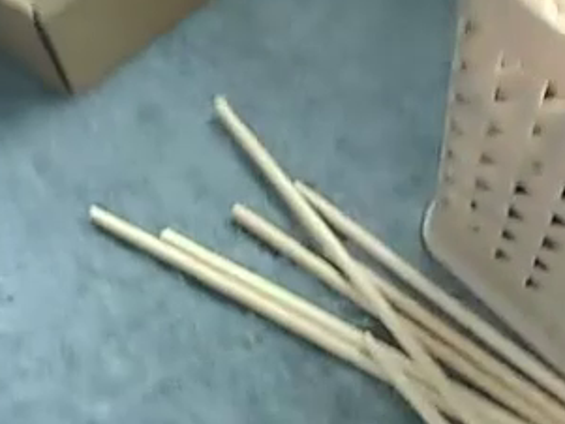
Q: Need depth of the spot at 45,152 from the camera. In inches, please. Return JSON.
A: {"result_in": 14.7}
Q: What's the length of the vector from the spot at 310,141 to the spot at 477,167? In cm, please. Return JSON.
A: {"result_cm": 11.0}
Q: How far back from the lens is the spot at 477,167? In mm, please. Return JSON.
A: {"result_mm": 274}
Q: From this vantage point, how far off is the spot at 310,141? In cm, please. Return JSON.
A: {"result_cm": 37.1}
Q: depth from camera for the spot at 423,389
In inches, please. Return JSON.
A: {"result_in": 11.8}
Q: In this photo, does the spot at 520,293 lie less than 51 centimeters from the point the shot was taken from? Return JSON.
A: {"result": true}
